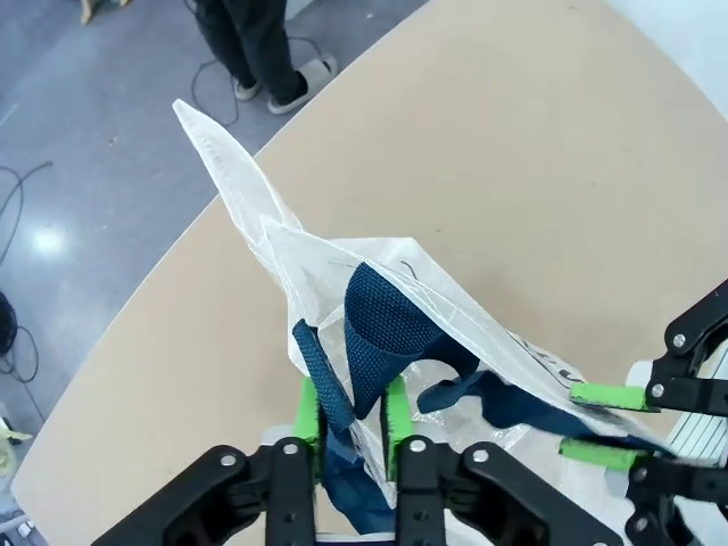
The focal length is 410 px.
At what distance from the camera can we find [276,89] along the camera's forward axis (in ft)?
4.03

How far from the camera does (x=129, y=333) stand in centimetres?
41.8

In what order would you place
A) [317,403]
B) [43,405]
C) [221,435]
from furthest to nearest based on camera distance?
[43,405] > [221,435] > [317,403]

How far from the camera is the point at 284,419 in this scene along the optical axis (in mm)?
401

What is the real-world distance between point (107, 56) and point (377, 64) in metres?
1.72

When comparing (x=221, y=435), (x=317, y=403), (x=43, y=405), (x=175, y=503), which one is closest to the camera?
(x=175, y=503)

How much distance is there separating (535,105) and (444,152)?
131 millimetres

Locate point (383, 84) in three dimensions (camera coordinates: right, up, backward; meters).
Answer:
(0.033, 0.222, -0.430)

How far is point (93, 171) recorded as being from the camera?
1401 millimetres

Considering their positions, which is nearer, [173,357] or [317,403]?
[317,403]

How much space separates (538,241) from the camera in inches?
15.68

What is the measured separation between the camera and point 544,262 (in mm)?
396

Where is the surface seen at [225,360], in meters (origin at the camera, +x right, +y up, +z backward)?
(-0.134, -0.082, -0.410)

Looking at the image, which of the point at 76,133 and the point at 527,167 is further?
the point at 76,133

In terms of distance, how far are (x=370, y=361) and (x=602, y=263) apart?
0.37 meters

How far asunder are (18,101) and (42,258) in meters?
0.94

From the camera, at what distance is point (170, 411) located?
0.41 meters

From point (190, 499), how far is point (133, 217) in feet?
5.04

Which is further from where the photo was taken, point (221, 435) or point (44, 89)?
point (44, 89)

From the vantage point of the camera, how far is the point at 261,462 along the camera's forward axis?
0.333 feet

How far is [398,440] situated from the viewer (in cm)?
11.1

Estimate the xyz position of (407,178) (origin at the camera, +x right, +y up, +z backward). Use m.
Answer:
(0.055, 0.107, -0.415)

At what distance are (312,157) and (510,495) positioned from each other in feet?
1.29
